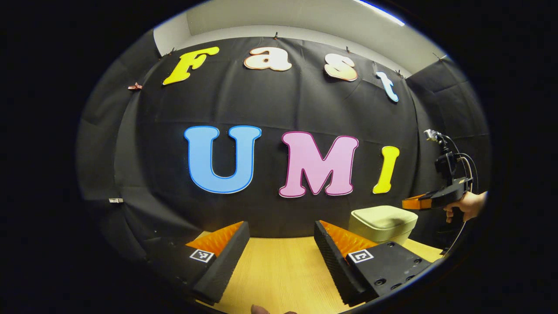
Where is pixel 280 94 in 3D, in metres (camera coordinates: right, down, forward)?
(0.004, -0.327, 0.547)

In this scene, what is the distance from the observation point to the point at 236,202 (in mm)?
559

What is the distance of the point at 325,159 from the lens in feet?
1.866

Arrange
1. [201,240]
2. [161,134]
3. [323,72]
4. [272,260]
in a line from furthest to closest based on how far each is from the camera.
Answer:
[323,72]
[161,134]
[272,260]
[201,240]

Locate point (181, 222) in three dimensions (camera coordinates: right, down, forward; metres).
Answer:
(-0.525, 0.373, 0.543)

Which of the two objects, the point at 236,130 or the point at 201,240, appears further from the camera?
the point at 236,130

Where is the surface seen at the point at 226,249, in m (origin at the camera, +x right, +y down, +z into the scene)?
(-0.040, 0.075, 0.079)

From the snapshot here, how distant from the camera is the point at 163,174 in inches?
20.23

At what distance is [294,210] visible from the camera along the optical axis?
580 mm

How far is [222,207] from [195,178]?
188 millimetres

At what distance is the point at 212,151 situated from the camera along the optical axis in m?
0.533

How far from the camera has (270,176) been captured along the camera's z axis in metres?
0.558

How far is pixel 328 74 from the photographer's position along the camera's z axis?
0.560 m

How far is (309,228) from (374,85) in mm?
999

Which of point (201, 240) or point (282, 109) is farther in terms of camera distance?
point (282, 109)

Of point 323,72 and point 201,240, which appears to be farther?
point 323,72

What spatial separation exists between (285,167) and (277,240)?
45.1 centimetres

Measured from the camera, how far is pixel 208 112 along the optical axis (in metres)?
0.522

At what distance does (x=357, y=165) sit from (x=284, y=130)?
1.272ft

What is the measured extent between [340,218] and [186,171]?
770 millimetres

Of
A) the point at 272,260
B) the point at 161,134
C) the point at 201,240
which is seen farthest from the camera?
the point at 161,134

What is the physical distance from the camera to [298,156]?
55.9 centimetres

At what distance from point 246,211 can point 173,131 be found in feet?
1.790
